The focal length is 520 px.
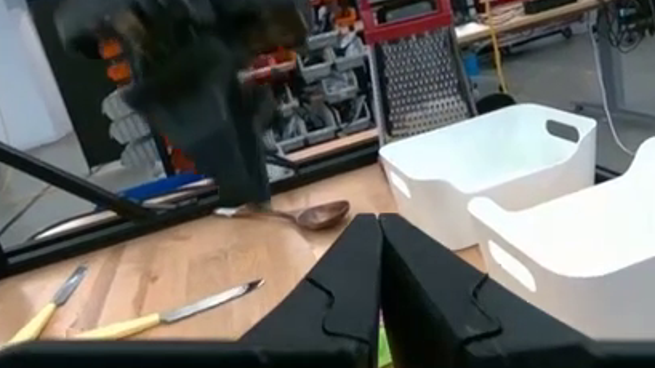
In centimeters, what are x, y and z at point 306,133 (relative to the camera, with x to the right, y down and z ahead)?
(-10.1, -24.4, 249.6)

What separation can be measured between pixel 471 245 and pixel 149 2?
38.0 centimetres

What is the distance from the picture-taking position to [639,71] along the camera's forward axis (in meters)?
3.90

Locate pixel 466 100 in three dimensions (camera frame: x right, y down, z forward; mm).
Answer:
(184, -112, 685)

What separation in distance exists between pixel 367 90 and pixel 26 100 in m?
3.72

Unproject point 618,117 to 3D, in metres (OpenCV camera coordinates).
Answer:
(1.771, -0.405, 3.145)

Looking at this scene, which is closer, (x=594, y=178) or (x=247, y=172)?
(x=247, y=172)

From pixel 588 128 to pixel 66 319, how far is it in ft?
1.90

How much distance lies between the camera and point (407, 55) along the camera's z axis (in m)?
0.66

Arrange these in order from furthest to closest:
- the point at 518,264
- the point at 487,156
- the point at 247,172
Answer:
1. the point at 487,156
2. the point at 518,264
3. the point at 247,172

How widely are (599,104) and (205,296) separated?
127.87 inches

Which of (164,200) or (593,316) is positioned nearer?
(593,316)

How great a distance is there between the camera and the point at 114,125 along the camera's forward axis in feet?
9.46

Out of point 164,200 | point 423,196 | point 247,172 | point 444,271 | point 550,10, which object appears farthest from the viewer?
point 550,10

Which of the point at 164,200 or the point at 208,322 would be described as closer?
the point at 208,322

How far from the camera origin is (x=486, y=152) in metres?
0.61

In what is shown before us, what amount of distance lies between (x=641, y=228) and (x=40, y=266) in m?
0.74

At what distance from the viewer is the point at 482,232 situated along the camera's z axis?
1.299 ft

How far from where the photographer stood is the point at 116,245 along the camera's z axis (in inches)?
29.52

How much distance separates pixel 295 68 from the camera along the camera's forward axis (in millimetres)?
2416

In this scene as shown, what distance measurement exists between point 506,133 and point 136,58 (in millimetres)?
472

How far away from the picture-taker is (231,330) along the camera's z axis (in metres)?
0.48

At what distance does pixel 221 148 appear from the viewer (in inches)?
10.56
